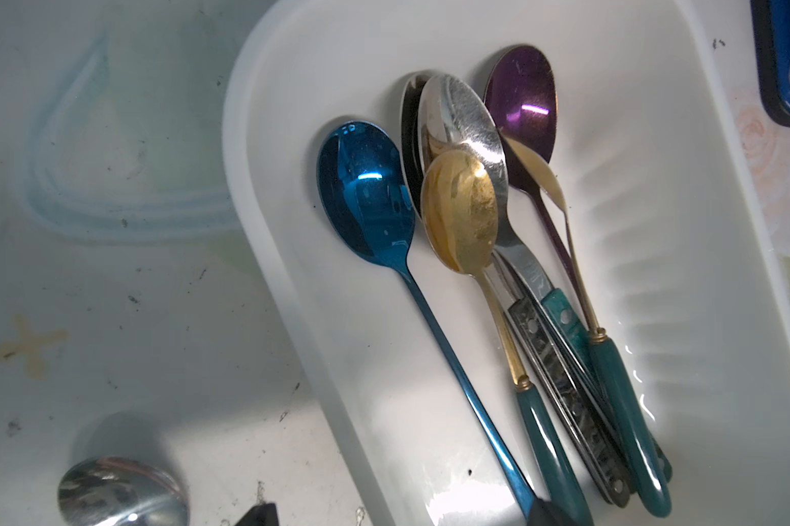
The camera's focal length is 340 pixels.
Operator: If a robot correctly reported which side of the silver spoon at (123, 505) the gold spoon at (459, 207) is on, what did it report, right or left?
Robot: Right.
Operator: In a mirrored, selfie-style preview of this shot, which way from the blue spoon at (367, 203) is the silver spoon at (123, 505): right or left?
Robot: Right.
Operator: Sliding a ruler held flat across the picture from its bottom edge upward, which of the silver spoon at (123, 505) or the gold spoon at (459, 207) does the ruler reach first?
Robot: The silver spoon.
